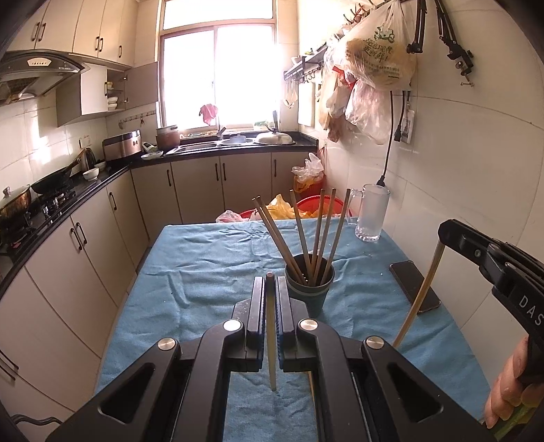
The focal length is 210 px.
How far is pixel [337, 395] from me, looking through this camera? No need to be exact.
0.04 metres.
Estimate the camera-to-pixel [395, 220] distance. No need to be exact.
0.71 metres.
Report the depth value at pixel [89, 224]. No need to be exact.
0.86 metres.
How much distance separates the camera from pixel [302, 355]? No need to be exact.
0.07 metres.
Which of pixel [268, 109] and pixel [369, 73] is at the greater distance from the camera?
Pixel [268, 109].
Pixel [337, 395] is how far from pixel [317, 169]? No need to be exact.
1.33 metres.
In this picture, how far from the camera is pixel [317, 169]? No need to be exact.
1.29 metres.
